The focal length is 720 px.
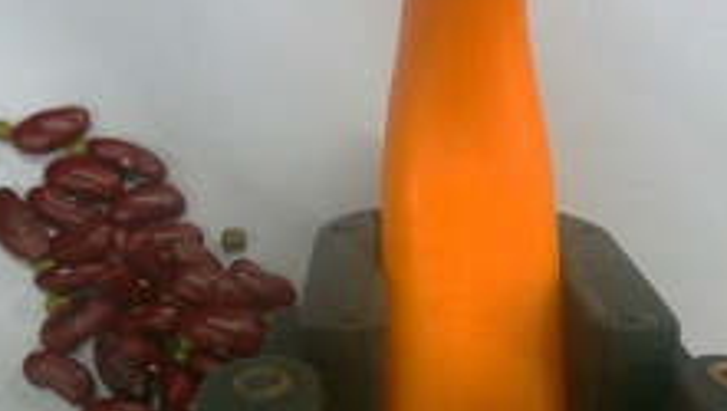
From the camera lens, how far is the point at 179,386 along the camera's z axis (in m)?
0.149

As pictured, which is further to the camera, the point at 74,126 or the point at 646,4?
the point at 646,4

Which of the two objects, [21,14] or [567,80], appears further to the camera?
[567,80]

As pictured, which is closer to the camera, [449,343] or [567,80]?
[449,343]

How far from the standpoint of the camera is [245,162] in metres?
0.168

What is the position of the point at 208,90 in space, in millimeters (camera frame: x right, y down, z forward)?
(-35, -26, 171)

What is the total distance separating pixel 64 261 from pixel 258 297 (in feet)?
0.134

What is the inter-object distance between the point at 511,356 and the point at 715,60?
0.163 meters

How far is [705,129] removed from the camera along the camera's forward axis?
197 mm

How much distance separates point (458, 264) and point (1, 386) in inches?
4.54

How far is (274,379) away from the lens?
7.3 centimetres

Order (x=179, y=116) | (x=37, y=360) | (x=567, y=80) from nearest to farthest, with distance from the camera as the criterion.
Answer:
(x=37, y=360) → (x=179, y=116) → (x=567, y=80)

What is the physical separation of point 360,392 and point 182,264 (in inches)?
3.64

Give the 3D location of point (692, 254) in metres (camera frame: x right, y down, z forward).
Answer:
(0.088, 0.013, 0.187)

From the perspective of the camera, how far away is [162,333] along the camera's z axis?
15.1cm

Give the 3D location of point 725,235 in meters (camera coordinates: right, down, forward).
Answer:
(0.099, 0.008, 0.190)

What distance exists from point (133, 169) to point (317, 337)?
0.100 meters

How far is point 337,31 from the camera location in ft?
0.594

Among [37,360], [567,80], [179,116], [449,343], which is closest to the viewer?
[449,343]

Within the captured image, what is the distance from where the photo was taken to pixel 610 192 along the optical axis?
0.186m

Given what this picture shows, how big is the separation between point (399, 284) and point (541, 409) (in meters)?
0.021

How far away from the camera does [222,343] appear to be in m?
0.152

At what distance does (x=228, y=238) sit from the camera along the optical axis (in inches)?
6.40
